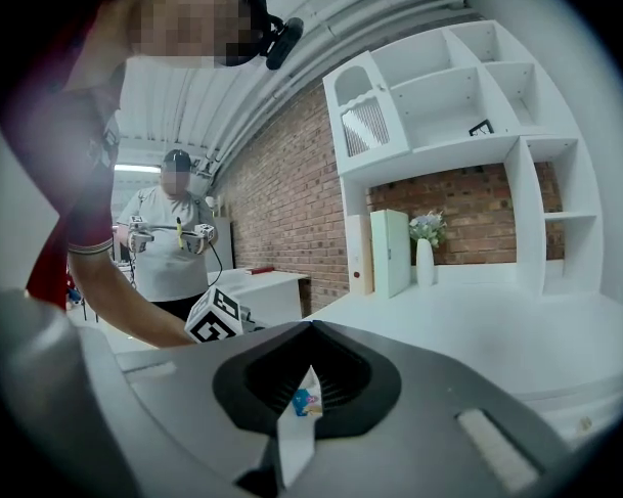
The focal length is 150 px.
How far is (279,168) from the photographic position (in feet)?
4.72

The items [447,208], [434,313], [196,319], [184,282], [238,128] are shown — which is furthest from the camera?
[238,128]

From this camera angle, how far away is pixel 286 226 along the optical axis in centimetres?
142.4

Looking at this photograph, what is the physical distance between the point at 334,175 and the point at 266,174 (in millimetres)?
937

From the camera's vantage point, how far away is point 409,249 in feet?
2.08

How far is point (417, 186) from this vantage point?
0.68 m

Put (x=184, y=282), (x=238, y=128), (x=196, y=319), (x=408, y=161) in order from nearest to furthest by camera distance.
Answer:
(x=196, y=319), (x=408, y=161), (x=184, y=282), (x=238, y=128)

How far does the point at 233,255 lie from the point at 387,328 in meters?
2.61

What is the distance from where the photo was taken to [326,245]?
1.12 m

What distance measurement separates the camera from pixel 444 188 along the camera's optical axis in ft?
1.93

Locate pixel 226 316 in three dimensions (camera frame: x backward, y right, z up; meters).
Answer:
(-0.199, -0.123, -0.098)

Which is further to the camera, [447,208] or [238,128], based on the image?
[238,128]

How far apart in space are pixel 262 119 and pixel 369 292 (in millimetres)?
2224

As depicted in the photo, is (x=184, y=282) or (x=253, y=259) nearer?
(x=184, y=282)

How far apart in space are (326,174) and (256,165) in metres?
1.19

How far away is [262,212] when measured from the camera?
5.624 feet

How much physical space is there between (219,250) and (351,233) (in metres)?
2.36

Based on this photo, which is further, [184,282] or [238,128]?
[238,128]

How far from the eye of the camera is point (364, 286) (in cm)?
59.2

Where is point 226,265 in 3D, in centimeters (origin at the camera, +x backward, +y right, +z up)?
(-237.0, -139.9, -26.9)

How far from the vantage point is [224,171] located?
8.786 ft

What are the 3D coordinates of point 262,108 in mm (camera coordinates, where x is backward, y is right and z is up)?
(-1339, -554, 1562)

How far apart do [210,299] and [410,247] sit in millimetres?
763
